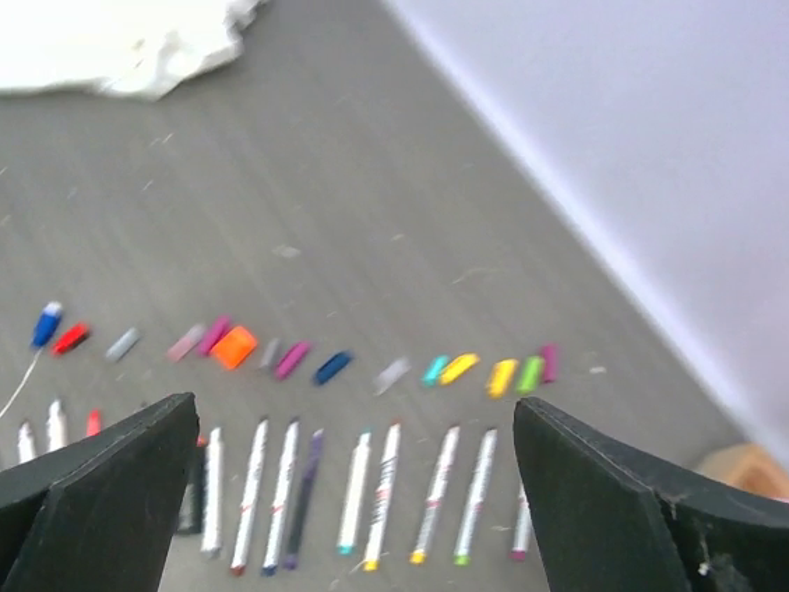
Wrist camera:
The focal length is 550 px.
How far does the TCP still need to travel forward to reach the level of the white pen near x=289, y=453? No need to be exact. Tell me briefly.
Around 15 cm to go.
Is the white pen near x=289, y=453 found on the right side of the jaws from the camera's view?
No
